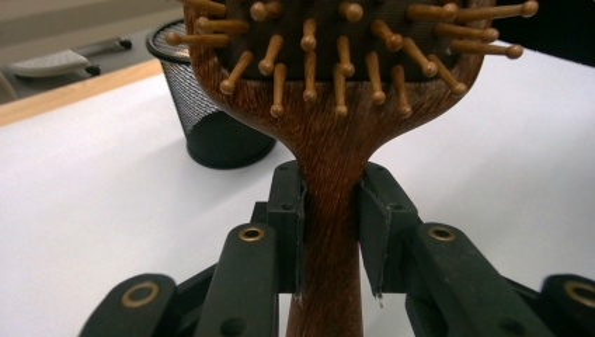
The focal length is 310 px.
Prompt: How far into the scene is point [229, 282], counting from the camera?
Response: Approximately 5.4 cm.

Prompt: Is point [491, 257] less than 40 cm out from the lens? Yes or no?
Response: Yes.

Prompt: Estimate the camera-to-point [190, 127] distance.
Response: Approximately 24.1 cm.

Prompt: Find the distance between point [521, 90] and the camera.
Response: Approximately 33.6 cm.

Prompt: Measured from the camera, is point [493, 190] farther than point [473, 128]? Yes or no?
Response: No.

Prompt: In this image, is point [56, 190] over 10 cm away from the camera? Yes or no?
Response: Yes.

